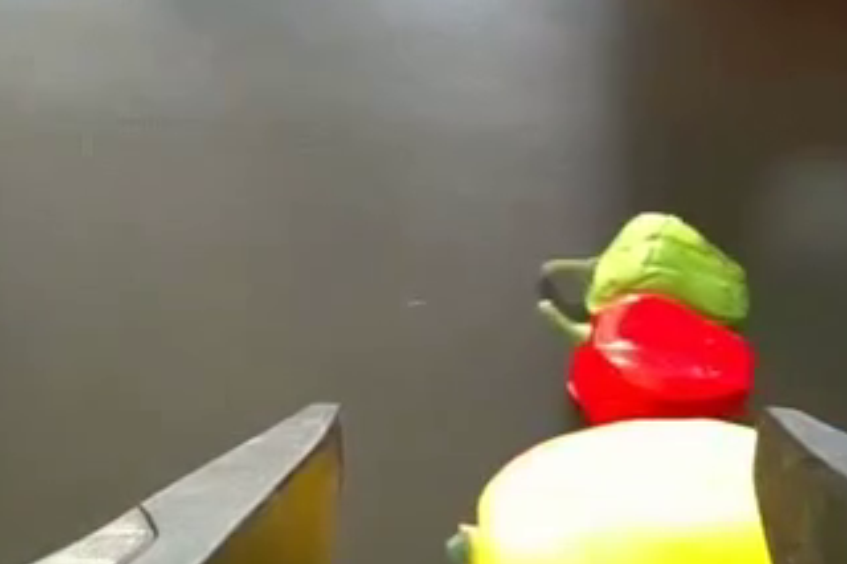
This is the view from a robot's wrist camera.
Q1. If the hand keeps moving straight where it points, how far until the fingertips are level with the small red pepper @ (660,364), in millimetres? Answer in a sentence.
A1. Along the gripper's pointing direction, the small red pepper @ (660,364) lies ahead of the fingertips by 68 millimetres.

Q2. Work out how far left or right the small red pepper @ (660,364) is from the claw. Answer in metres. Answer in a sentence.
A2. Taken left-right from the claw, the small red pepper @ (660,364) is located 0.030 metres right.

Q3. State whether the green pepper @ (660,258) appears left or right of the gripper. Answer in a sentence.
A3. To reach the green pepper @ (660,258), the hand has to go right.

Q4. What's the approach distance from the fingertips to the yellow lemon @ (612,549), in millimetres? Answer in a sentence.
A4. In the pointing direction, the distance still to close between the jaws and the yellow lemon @ (612,549) is 17 millimetres.

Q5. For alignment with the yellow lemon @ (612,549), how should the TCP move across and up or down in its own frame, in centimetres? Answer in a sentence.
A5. In gripper coordinates, pointing the fingers straight at the yellow lemon @ (612,549) calls for a shift of 1.3 centimetres right and 2.7 centimetres down.

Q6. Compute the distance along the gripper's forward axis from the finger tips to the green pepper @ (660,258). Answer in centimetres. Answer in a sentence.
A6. Only counting the approach direction, the green pepper @ (660,258) is forward of the fingertip plane by 9.3 centimetres.

